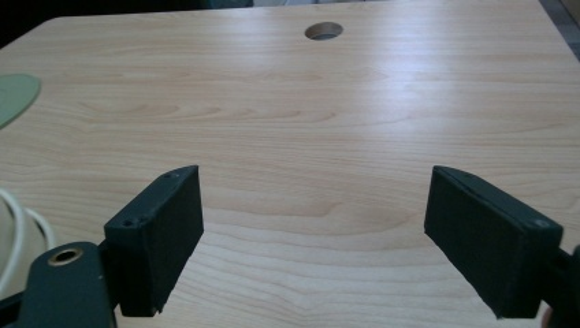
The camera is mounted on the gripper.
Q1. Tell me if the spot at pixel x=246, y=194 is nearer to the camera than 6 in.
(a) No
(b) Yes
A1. (a)

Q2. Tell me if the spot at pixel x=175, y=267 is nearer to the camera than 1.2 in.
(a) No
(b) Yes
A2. (a)

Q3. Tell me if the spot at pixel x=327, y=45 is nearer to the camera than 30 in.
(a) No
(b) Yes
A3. (b)

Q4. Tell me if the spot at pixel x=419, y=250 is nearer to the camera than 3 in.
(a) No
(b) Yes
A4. (a)

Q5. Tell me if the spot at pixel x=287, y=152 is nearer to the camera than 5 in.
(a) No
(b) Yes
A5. (a)

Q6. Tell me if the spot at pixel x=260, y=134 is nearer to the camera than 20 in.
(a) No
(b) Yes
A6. (b)

